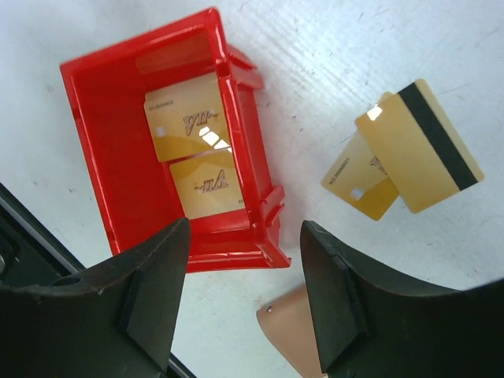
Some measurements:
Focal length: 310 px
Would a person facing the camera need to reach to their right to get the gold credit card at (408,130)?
no
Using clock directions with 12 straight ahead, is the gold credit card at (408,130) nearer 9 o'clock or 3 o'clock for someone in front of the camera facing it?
9 o'clock
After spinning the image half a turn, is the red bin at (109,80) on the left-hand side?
no
